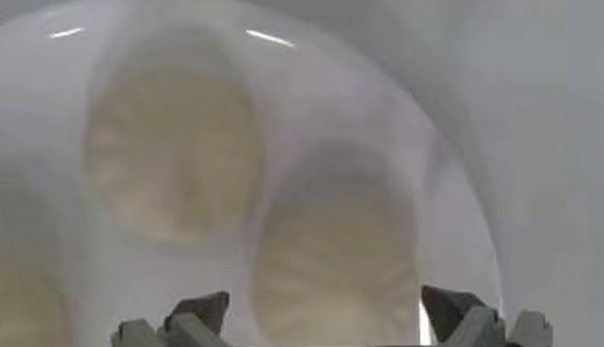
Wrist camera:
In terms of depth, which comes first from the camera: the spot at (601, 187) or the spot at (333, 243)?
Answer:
The spot at (333, 243) is closest.
